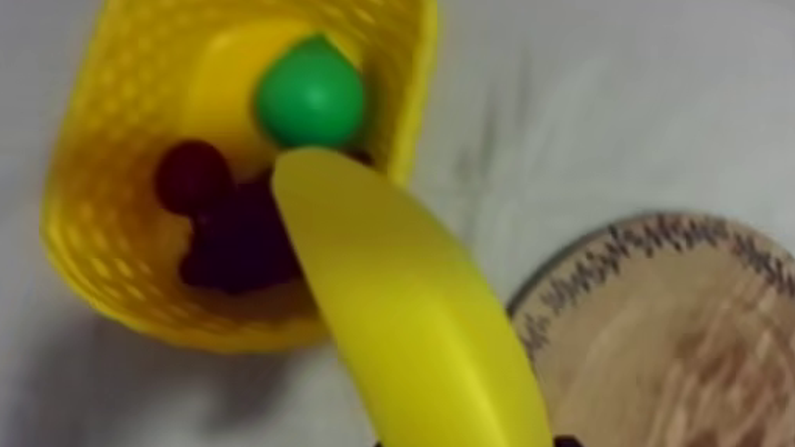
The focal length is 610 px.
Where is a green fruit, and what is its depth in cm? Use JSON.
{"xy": [311, 86], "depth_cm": 32.6}
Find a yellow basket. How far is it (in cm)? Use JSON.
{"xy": [203, 19], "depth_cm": 32.0}
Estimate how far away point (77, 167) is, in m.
0.266
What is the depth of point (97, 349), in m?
0.356
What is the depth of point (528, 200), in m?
0.395
